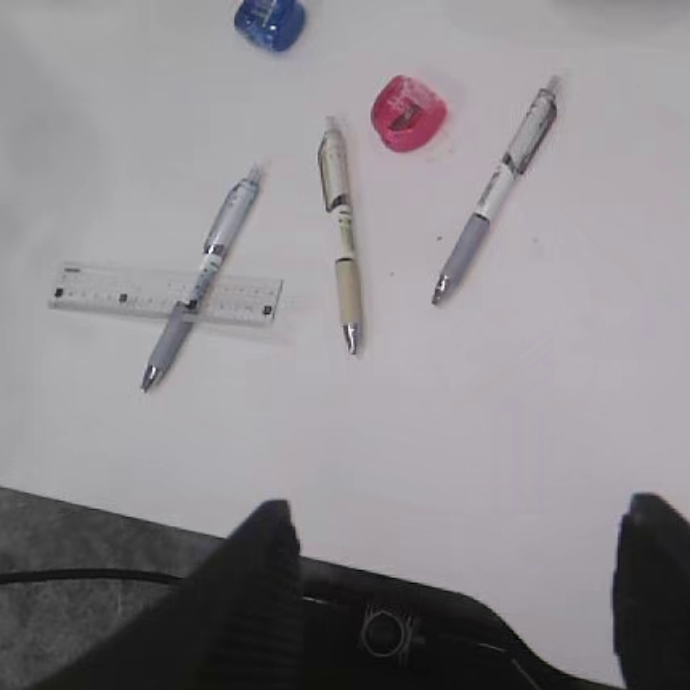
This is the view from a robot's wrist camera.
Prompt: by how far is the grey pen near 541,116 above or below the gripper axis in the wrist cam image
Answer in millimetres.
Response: up: 12 mm

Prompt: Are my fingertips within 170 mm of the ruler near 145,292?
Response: nope

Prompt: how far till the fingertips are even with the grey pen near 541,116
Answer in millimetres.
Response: 360 mm

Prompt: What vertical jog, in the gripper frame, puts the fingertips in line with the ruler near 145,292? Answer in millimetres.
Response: down: 89 mm

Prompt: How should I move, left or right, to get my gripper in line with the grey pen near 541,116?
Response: right

